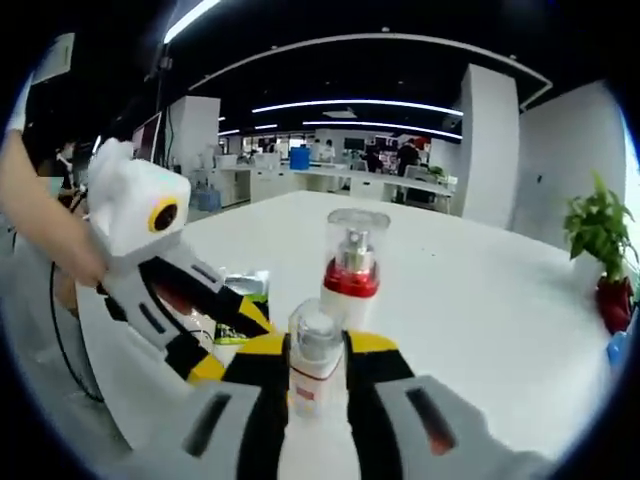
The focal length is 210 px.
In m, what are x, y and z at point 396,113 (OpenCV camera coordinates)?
(2.118, -3.378, 4.627)

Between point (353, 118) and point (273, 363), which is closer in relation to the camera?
point (273, 363)

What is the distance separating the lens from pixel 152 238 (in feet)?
0.352

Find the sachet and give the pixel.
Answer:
[240,288]

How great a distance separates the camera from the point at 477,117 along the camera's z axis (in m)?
1.592

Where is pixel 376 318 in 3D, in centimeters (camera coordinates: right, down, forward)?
(8.1, 11.0, 26.9)

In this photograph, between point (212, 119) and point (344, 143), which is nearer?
point (212, 119)

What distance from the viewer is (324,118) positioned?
16.556 ft

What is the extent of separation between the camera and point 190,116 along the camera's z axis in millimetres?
3312

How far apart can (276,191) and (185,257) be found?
2.798 meters

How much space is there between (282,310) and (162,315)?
18.7 cm

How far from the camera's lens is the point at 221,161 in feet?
10.792

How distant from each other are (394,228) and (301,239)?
0.313 m

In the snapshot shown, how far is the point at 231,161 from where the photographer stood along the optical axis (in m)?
3.400

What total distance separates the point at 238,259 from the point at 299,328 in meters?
0.340

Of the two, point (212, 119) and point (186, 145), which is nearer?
point (186, 145)

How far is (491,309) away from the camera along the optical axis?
26.0 cm

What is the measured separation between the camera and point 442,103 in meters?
3.237
